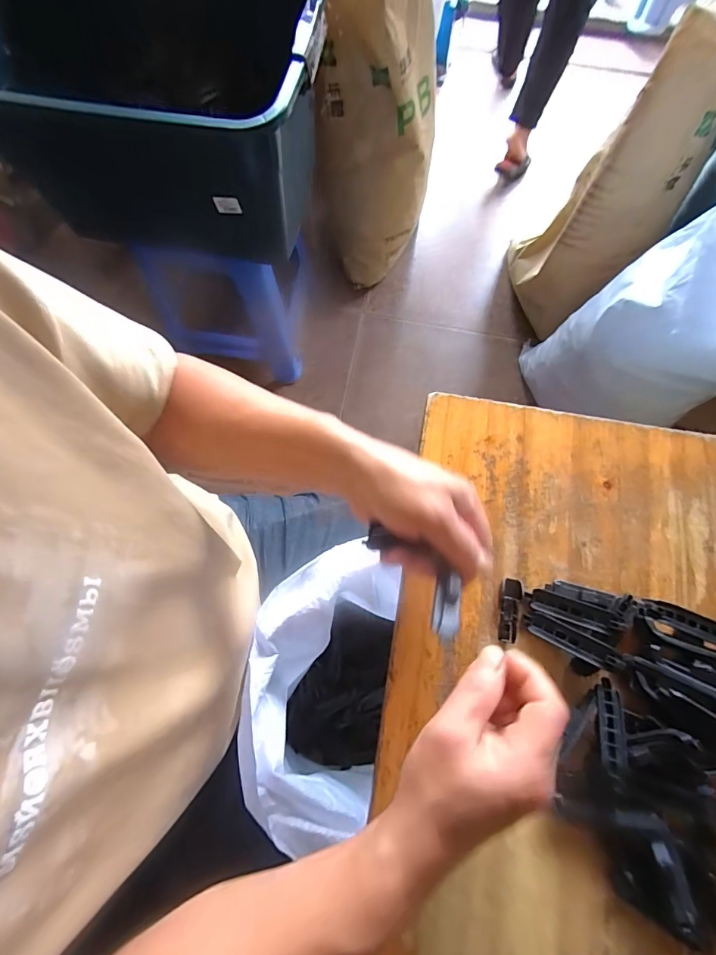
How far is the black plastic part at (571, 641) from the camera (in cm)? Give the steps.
Edge pixels: (525, 613), (616, 666)
True size ≈ 8.3 cm
Apparent size = √((616 − 525)² + (666 − 613)²) = 105 px
Focal length ≈ 420 px
Depth = focal length × true size ÷ apparent size = 420 × 8.3 ÷ 105 = 33.2 cm
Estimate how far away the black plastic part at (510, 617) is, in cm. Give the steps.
Edge pixels: (513, 578), (503, 647)
True size ≈ 5.8 cm
Apparent size = √((513 − 503)² + (647 − 578)²) = 70 px
Depth = focal length × true size ÷ apparent size = 420 × 5.8 ÷ 70 = 34.8 cm
